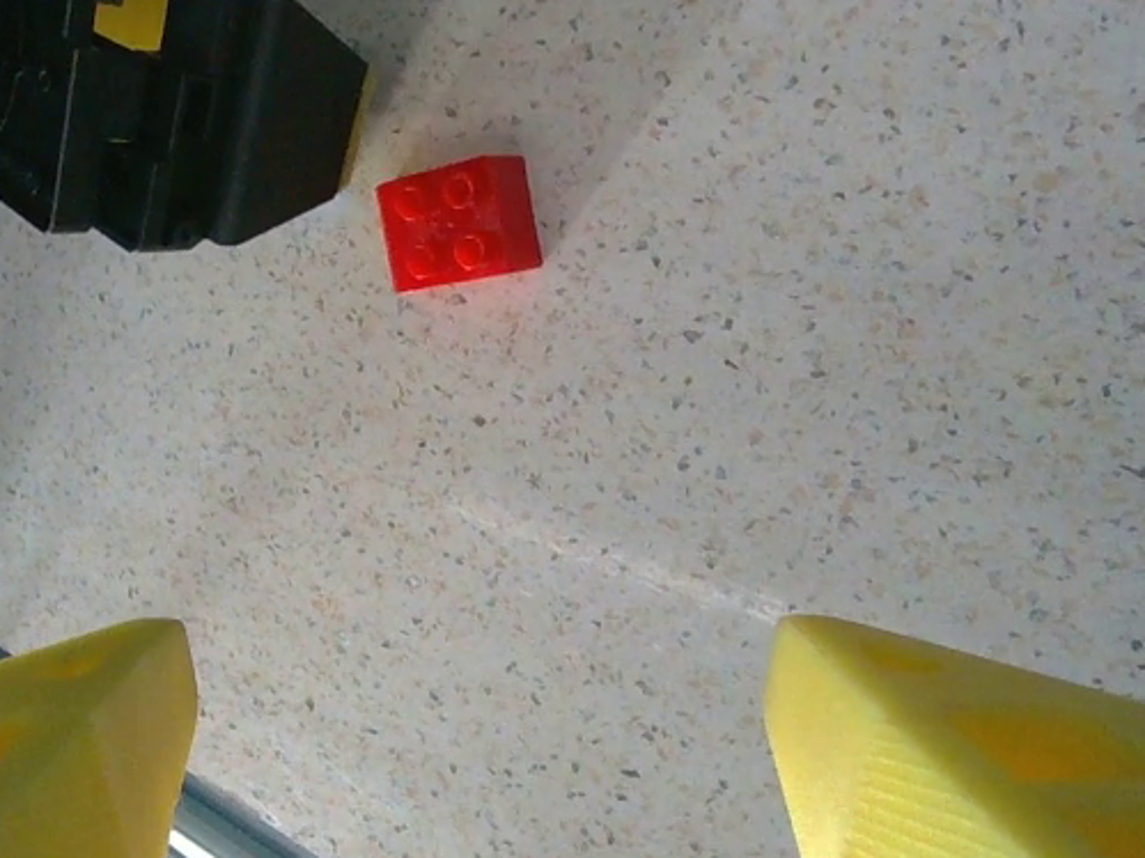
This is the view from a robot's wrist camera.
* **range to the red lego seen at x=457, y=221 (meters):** 0.240
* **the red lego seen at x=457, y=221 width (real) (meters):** 0.042
